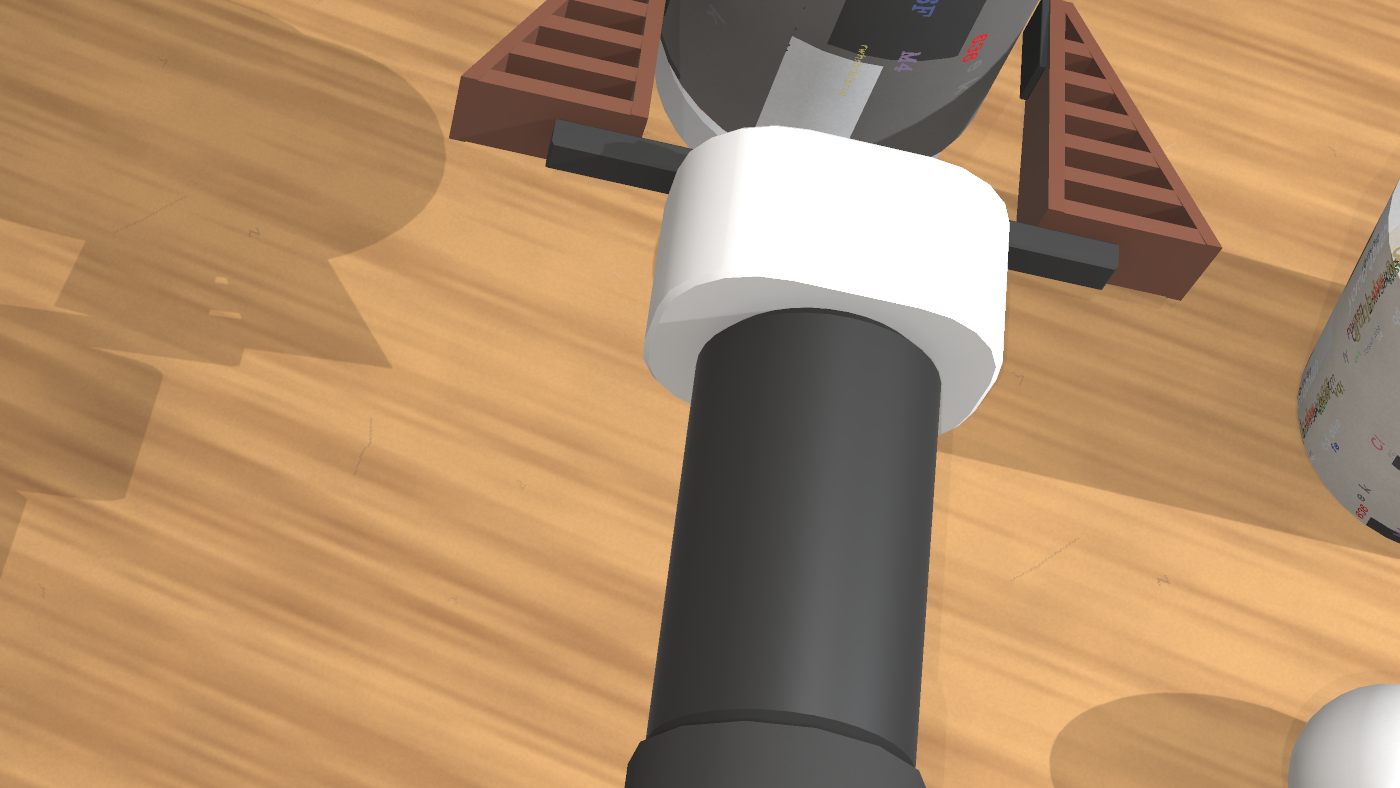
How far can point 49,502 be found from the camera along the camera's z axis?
519mm

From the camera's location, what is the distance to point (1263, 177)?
0.567 meters

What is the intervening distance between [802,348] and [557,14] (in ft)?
0.288

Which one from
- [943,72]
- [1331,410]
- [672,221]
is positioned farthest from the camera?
[1331,410]

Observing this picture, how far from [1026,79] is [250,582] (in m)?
0.216

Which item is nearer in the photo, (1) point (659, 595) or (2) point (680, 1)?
(2) point (680, 1)

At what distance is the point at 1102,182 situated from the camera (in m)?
0.411

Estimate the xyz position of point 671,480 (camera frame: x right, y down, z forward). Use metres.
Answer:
(-0.007, 0.021, 0.523)

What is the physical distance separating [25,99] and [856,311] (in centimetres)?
29.9

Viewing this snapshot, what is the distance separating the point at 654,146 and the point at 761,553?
91mm

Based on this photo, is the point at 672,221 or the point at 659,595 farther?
the point at 659,595

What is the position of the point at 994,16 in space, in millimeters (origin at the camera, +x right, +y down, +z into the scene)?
(56, -72, 409)

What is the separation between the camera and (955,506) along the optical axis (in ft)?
1.706

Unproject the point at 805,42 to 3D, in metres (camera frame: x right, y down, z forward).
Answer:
(0.020, -0.067, 0.413)

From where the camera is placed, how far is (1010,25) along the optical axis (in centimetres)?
41.8

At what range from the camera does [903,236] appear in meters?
0.374

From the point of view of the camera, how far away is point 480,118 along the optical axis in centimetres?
40.0

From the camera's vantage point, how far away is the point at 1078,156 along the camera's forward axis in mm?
417

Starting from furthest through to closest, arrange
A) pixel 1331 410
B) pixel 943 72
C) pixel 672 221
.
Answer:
1. pixel 1331 410
2. pixel 943 72
3. pixel 672 221

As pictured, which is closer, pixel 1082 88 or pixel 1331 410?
pixel 1082 88

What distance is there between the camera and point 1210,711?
49.5 cm

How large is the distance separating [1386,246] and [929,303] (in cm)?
14.0
